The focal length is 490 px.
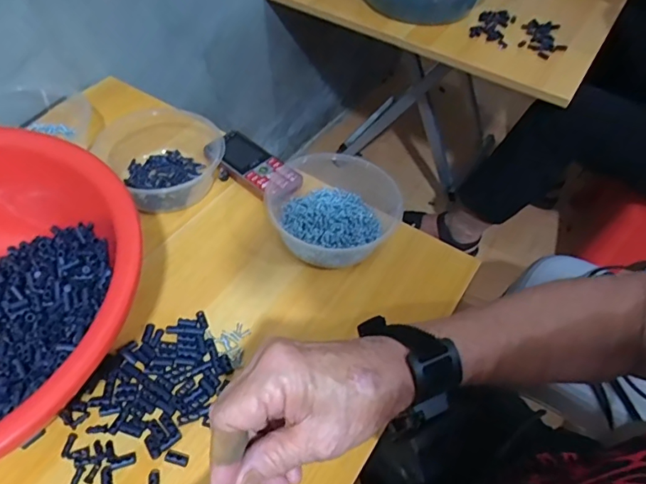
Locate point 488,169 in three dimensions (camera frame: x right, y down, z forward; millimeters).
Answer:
(365, -160, 1089)

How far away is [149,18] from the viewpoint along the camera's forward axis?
2.521ft

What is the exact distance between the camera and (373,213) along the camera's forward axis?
562 millimetres

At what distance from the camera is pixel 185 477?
1.238 ft

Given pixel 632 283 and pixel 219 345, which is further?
pixel 219 345

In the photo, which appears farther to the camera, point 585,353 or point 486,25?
point 486,25

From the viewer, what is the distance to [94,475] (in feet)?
1.228

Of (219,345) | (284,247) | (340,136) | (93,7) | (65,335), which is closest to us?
(65,335)

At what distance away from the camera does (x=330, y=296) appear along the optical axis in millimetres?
506

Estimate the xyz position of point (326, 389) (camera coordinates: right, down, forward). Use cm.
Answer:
(0.2, 8.4, 27.5)

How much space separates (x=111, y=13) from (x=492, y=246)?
992 mm

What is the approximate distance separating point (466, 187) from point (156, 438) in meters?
0.939

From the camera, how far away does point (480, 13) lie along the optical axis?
950 mm

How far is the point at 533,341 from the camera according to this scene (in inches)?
13.00

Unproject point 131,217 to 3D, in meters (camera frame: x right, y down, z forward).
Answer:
(-0.158, -0.021, 0.397)

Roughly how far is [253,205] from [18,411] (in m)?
0.335

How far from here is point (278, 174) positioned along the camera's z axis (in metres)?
0.594

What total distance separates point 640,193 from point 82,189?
103.4cm

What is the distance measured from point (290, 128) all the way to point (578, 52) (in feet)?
2.370

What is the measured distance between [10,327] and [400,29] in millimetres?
773

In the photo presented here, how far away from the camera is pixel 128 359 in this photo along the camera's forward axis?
0.434 m

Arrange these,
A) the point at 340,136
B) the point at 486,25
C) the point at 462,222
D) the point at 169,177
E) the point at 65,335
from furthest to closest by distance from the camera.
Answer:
the point at 340,136, the point at 462,222, the point at 486,25, the point at 169,177, the point at 65,335

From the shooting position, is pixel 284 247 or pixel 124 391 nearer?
pixel 124 391
